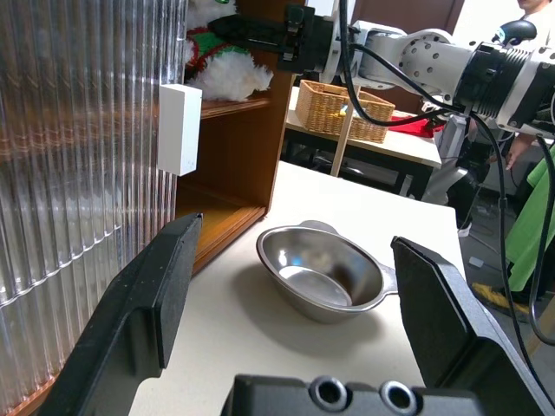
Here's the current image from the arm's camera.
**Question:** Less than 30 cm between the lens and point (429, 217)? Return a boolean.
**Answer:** false

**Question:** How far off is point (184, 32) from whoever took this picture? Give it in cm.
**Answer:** Its depth is about 20.0 cm.

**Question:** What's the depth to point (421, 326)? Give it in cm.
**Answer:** It's 8.9 cm away.

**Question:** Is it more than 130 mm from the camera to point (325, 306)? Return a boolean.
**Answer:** true

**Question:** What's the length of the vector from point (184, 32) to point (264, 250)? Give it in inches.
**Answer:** approx 8.4 in

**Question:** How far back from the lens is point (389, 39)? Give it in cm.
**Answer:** Maybe 31.3 cm.

